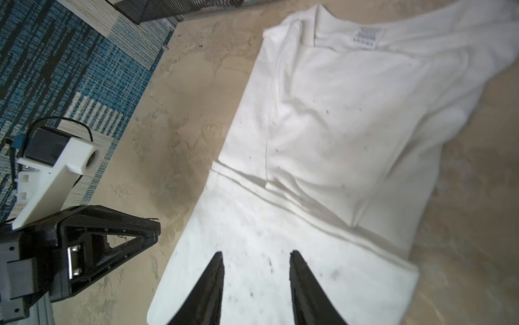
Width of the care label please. 3.1 centimeters
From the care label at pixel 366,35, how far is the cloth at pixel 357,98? 7.8 centimeters
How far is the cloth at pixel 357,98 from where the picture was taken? 19.6 centimeters
